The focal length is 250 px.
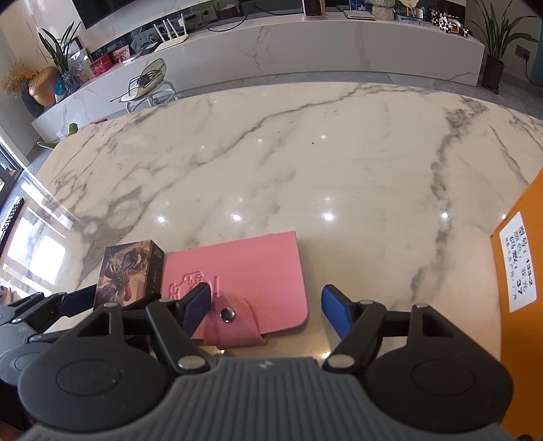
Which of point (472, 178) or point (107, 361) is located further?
point (472, 178)

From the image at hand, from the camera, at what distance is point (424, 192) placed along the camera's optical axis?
0.199m

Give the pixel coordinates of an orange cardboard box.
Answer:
(523, 271)

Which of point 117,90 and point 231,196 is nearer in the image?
point 231,196

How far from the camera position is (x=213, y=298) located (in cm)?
15.8

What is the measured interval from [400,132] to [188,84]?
1.395 metres

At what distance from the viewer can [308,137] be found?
10.31 inches

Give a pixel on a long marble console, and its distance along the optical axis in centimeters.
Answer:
(305,51), 105.5 centimeters

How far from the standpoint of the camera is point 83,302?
16.2 centimetres

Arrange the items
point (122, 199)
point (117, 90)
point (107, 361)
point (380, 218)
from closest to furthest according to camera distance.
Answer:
point (107, 361)
point (380, 218)
point (122, 199)
point (117, 90)

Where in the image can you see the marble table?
[305,163]

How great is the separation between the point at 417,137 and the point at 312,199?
15.2 cm

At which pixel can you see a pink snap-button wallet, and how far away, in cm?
(244, 288), 16.1 cm

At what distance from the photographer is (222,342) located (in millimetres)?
149

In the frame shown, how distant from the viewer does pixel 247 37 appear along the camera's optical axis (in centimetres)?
101.4

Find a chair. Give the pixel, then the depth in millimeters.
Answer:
(149, 85), 1054 millimeters

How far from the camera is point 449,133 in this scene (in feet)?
0.767

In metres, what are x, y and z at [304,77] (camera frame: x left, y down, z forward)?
(-0.188, -0.768, 1.127)

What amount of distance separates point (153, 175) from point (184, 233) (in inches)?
4.17

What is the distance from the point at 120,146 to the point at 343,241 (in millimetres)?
357

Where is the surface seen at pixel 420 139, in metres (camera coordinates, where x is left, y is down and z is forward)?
(-0.170, -0.098, 0.234)

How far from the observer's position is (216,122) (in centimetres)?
31.2
